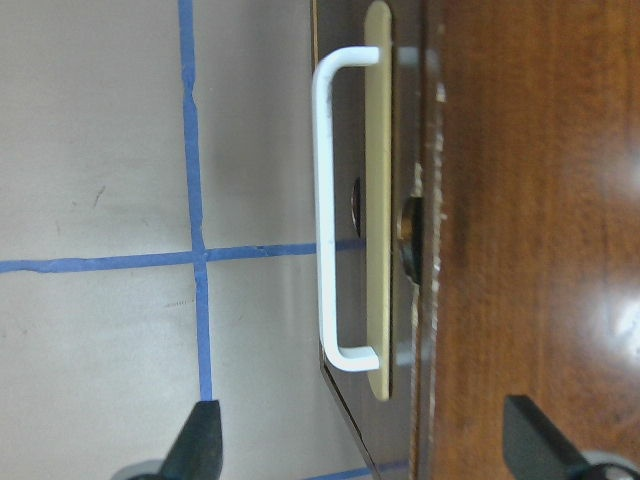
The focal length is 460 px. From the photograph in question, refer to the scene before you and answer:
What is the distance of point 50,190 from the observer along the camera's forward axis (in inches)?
13.39

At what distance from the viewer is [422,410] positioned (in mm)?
216

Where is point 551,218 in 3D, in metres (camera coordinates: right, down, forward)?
(0.098, -0.009, 0.201)

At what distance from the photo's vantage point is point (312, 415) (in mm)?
443

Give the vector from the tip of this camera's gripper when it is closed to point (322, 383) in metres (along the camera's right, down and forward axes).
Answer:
(-0.014, 0.078, 0.278)

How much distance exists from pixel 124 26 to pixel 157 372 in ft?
0.894

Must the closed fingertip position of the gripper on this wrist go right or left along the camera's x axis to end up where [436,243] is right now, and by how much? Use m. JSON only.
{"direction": "right", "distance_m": 0.034}

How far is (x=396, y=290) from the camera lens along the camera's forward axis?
0.754 feet

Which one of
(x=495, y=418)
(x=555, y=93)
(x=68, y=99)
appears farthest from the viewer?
(x=68, y=99)

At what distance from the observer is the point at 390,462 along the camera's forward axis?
0.864ft

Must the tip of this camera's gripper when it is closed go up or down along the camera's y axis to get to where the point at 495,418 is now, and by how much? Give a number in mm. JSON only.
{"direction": "down", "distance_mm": 27}

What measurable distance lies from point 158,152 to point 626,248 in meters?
0.310

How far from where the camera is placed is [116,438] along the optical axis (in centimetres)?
39.7

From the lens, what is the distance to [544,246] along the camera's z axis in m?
0.203

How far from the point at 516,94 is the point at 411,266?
0.083 meters

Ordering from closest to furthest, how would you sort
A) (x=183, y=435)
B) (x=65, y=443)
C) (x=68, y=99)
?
1. (x=183, y=435)
2. (x=68, y=99)
3. (x=65, y=443)

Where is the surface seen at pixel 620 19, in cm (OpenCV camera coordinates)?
(12.0, -8.9, 18.7)

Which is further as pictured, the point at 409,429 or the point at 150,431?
the point at 150,431

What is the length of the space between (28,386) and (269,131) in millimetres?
281

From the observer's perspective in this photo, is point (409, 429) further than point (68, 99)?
No

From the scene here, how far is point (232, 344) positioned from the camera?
1.329 ft

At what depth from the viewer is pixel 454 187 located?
7.20 inches

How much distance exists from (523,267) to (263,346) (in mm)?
267

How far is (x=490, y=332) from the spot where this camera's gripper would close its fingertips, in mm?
79

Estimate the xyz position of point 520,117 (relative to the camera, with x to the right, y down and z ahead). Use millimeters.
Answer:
(78, -48, 184)

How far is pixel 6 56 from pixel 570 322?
38.4 cm

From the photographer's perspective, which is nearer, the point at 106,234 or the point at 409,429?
the point at 409,429
